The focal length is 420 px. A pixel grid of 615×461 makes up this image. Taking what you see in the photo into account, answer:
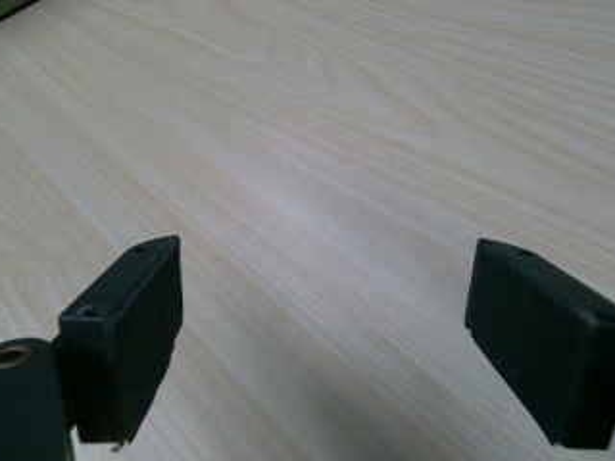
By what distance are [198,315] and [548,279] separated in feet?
0.373

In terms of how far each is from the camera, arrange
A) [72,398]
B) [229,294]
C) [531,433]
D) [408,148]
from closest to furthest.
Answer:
[72,398] → [531,433] → [229,294] → [408,148]

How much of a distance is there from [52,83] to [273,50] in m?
0.140

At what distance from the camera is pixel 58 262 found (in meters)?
0.172

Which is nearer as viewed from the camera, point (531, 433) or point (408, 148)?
point (531, 433)

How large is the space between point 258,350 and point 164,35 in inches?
8.66

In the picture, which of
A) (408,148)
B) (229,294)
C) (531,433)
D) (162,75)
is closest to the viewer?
(531,433)

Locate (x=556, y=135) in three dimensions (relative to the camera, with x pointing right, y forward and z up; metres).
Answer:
(0.103, 0.179, 0.040)

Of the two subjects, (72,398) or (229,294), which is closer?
(72,398)

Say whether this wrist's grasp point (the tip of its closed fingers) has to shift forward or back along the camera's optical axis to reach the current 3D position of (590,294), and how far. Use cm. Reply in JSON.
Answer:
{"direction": "back", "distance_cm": 4.0}

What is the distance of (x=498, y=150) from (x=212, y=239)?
0.124 meters

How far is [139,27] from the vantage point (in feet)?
0.899

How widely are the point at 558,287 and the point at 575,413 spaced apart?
20 mm

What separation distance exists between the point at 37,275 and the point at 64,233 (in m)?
0.022

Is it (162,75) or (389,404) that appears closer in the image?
(389,404)

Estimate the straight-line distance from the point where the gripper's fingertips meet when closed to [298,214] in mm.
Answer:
61

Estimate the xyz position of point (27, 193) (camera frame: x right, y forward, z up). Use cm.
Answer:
(-13.8, 19.8, 1.9)

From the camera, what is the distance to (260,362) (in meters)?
0.139

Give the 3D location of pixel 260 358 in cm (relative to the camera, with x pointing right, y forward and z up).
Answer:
(-1.6, 14.0, -4.3)

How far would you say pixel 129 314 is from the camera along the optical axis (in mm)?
68

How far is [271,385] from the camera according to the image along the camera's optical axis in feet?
0.442

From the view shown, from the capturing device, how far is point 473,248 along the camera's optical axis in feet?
0.506

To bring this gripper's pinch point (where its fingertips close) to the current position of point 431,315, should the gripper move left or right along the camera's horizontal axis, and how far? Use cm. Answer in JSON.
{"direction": "right", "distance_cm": 3.9}

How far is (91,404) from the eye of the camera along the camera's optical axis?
0.211 ft

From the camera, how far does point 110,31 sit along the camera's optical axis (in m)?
0.276

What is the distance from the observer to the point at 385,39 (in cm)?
23.1

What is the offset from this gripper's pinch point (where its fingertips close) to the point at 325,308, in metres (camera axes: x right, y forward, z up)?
(0.004, 0.035, -0.021)
